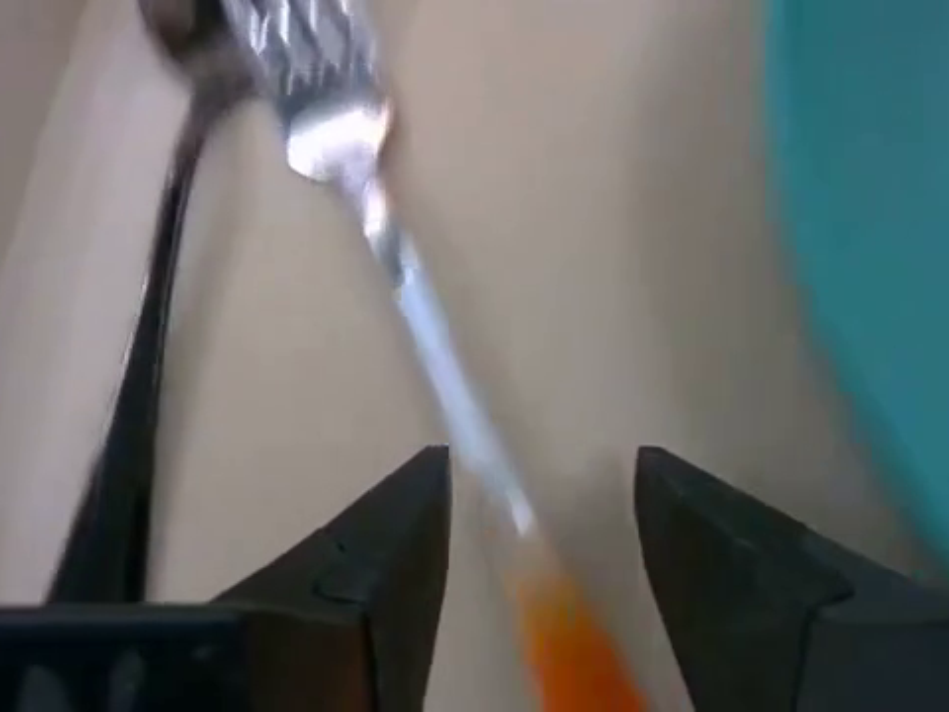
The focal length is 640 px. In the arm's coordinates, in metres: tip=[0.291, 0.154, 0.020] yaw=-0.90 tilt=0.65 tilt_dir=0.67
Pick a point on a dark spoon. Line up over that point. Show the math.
Dark spoon: at (145, 356)
Going straight down, the gripper lands at: (539, 482)
Offset right in the image: about -0.078 m
Offset up in the image: about 0.025 m
Image right, in the arm's axes = (cos(yaw), sin(yaw)) = (cos(-0.90), sin(-0.90)) = (0.622, -0.783)
Image up, in the arm's axes = (-sin(yaw), cos(yaw)) = (0.783, 0.622)
Move = offset right * image right + offset up * image up = -0.078 * (0.622, -0.783) + 0.025 * (0.783, 0.622) = (-0.029, 0.077) m
New position = tip + move = (0.291, 0.154) + (-0.029, 0.077) = (0.262, 0.231) m
Distance to move = sqrt((-0.029)^2 + 0.077^2) = 0.082 m
Lined up to begin with (within 0.02 m)? 0.082 >= 0.02, so no
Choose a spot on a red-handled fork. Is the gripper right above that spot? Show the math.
Red-handled fork: at (380, 218)
Going straight down, the gripper lands at: (539, 482)
Offset right in the image: about -0.032 m
Offset up in the image: about 0.055 m
Image right, in the arm's axes = (cos(yaw), sin(yaw)) = (cos(-0.90), sin(-0.90)) = (0.622, -0.783)
Image up, in the arm's axes = (-sin(yaw), cos(yaw)) = (0.783, 0.622)
Move = offset right * image right + offset up * image up = -0.032 * (0.622, -0.783) + 0.055 * (0.783, 0.622) = (0.023, 0.059) m
New position = tip + move = (0.291, 0.154) + (0.023, 0.059) = (0.314, 0.213) m
Distance to move = sqrt(0.023^2 + 0.059^2) = 0.063 m
Lined up (within 0.02 m)? 0.063 >= 0.02, so no
